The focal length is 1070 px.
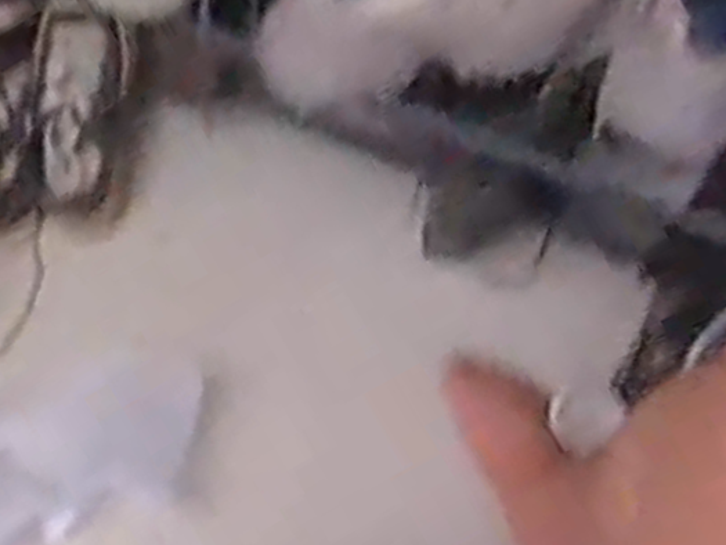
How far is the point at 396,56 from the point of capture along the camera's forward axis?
0.767 metres

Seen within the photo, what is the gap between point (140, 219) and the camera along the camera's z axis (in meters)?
1.020

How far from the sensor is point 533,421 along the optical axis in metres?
0.882

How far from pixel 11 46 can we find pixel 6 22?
21 millimetres

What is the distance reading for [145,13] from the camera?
78.2 centimetres

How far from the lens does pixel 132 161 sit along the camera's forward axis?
100.0 centimetres

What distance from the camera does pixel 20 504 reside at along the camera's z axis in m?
0.843

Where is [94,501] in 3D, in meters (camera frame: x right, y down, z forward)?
(-0.224, 0.190, 0.863)

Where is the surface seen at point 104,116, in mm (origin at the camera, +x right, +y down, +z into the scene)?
(-235, -141, 973)

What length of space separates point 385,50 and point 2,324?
434 mm

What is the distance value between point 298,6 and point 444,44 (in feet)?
0.331

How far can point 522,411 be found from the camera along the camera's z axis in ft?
2.914

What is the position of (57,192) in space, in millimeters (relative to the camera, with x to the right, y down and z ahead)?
(-280, -74, 971)

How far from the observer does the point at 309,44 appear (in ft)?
2.512

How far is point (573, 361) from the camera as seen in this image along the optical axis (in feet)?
3.256
